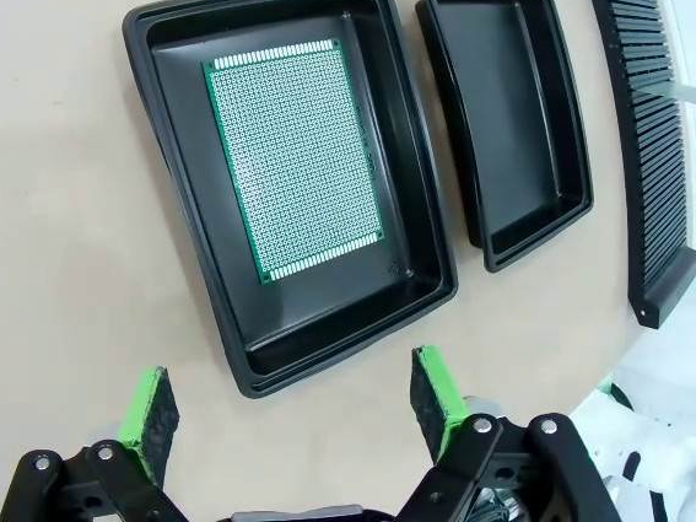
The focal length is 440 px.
Left or right: which way does the thin green circuit board at <293, 140> travel to reach the shallow glossy black plastic tray at <492, 33> in this shot?
=> right
To get to the thin green circuit board at <293, 140>, what vertical direction in the photo does the shallow glossy black plastic tray at <492, 33> need to move in?
=> down
